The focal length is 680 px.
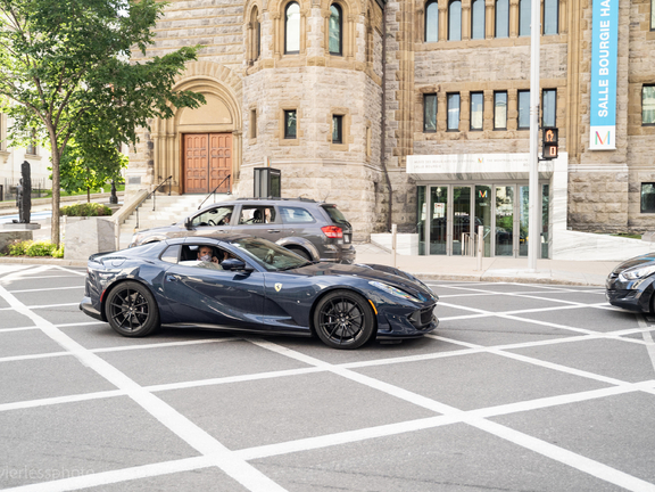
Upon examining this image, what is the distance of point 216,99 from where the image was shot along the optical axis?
29.9 m

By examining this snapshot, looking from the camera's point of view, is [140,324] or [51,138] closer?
[140,324]

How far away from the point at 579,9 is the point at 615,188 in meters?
7.16

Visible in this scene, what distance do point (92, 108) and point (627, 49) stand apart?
65.7 ft

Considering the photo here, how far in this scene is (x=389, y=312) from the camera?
745 centimetres

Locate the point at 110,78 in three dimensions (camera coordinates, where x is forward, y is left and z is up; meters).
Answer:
(19.16, 6.15, 4.76)

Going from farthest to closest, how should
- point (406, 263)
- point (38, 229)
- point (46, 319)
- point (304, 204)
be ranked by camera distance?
1. point (38, 229)
2. point (406, 263)
3. point (304, 204)
4. point (46, 319)

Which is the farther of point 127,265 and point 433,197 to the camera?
point 433,197

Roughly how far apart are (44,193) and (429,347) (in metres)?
54.6

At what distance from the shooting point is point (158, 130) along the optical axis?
30.1 m

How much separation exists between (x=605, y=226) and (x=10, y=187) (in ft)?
141

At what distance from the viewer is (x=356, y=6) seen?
2549 cm

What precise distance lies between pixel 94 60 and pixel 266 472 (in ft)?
59.7

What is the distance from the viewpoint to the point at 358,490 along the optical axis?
3733 millimetres

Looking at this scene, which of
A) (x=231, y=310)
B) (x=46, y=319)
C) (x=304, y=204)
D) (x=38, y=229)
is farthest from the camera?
(x=38, y=229)

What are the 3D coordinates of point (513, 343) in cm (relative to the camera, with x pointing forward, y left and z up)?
(805, -221, -116)

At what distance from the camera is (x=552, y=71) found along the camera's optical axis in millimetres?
27296

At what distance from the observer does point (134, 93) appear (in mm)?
20050

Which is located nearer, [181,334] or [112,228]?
[181,334]

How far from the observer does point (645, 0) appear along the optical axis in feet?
86.7

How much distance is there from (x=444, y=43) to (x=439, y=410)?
25.1 m

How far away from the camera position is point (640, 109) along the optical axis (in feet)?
87.7

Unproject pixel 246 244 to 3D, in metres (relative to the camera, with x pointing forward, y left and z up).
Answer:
(8.58, 1.03, 0.02)
